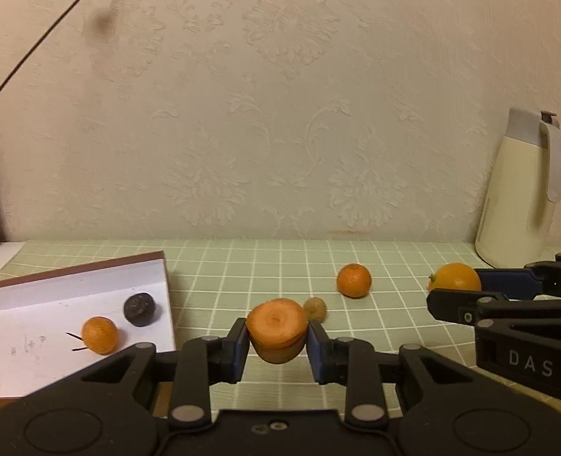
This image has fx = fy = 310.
Q1. Which has the larger depth value, the spot at x=311, y=154 or the spot at x=423, y=392? Use a full sentence.
A1. Of the spot at x=311, y=154 and the spot at x=423, y=392, the one farther from the camera is the spot at x=311, y=154.

Q2. what's the real distance the spot at x=311, y=154 to the spot at x=498, y=365
Round it. Use a full sentence.
A2. The estimated distance from the spot at x=498, y=365 to the spot at x=311, y=154 is 42 centimetres.

Q3. dist the spot at x=452, y=93 to the spot at x=205, y=84? Round it. Use a full sentence.
A3. As the crow flies, the spot at x=452, y=93 to the spot at x=205, y=84 is 40 centimetres.

Q4. quick check: the spot at x=135, y=277 or the spot at x=205, y=84 closer to cam? Use a full sentence.
A4. The nearer to the camera, of the spot at x=135, y=277 and the spot at x=205, y=84, is the spot at x=135, y=277.

Q5. Estimate the distance between the camera and the spot at x=498, y=365. Round it. Use a full sentence.
A5. The distance between the camera and the spot at x=498, y=365 comes out to 9 centimetres.

Q6. How far into the scene is the spot at x=307, y=115, counting from the camera? Round it. Use a full sentence.
A6. The distance between the camera and the spot at x=307, y=115 comes out to 45 centimetres.

Q7. The spot at x=452, y=93 is how far from the camera? Round it. Use a full sentence.
A7. Seen from the camera, the spot at x=452, y=93 lies at a depth of 42 centimetres.

Q8. The spot at x=423, y=392 from the spot at x=135, y=277, distance? Round it. Use a full sentence.
A8. The spot at x=135, y=277 lies at a distance from the spot at x=423, y=392 of about 37 centimetres.

